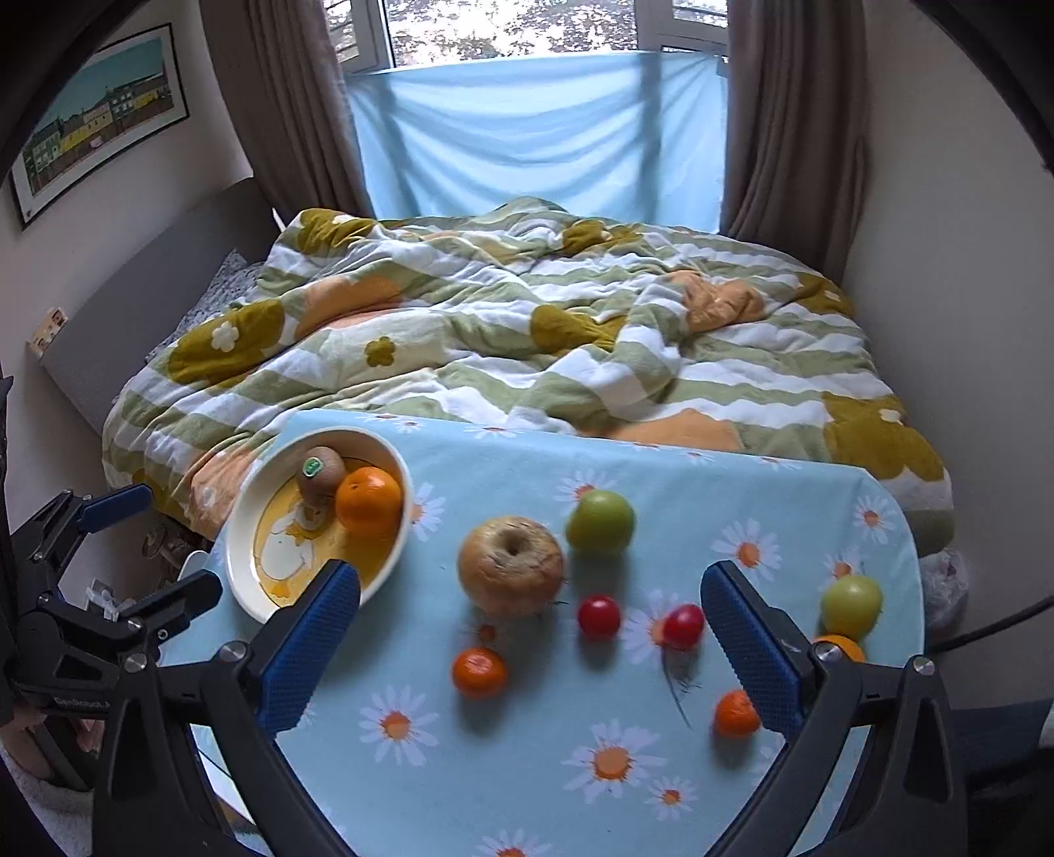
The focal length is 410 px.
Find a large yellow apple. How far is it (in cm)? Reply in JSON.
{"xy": [511, 565], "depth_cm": 24.4}
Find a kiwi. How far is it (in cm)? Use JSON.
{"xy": [320, 472], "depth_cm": 32.7}
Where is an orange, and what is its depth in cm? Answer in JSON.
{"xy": [369, 500], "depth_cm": 29.6}
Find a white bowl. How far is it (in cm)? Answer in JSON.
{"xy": [244, 521], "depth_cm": 32.3}
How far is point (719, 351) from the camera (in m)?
0.716
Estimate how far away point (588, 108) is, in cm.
97.0
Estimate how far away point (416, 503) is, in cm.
35.0
